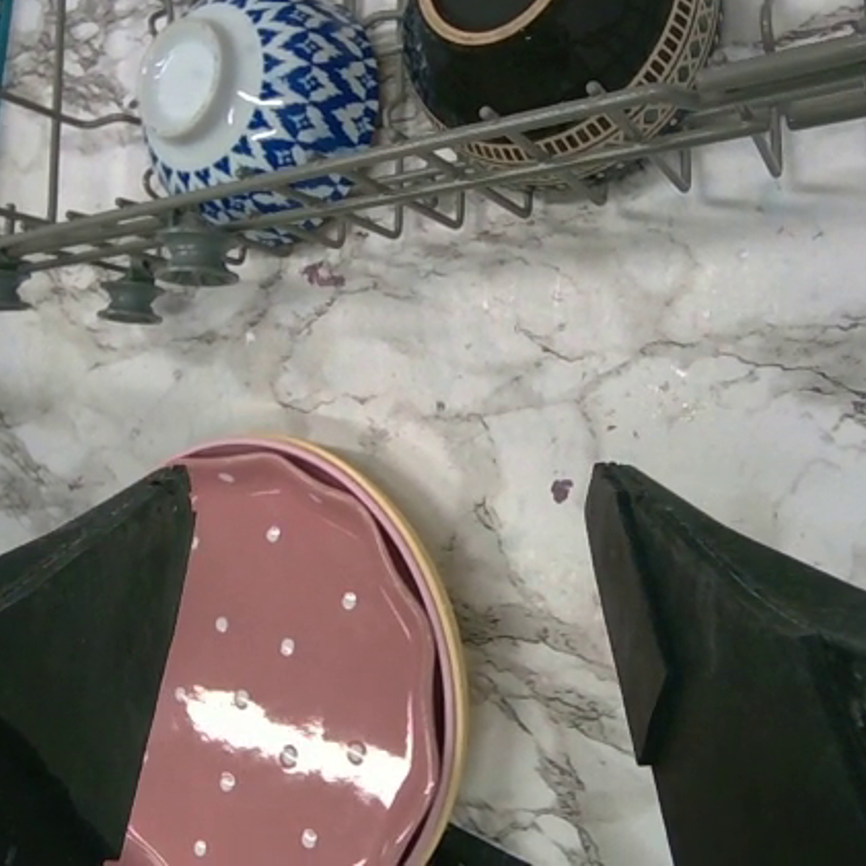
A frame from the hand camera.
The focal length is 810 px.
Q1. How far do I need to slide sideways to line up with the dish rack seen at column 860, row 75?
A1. right by 10.2 cm

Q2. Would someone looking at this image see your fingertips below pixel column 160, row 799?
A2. no

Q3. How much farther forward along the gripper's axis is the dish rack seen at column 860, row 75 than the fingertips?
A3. about 8.3 cm

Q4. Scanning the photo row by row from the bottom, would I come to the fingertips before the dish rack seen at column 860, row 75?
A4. yes

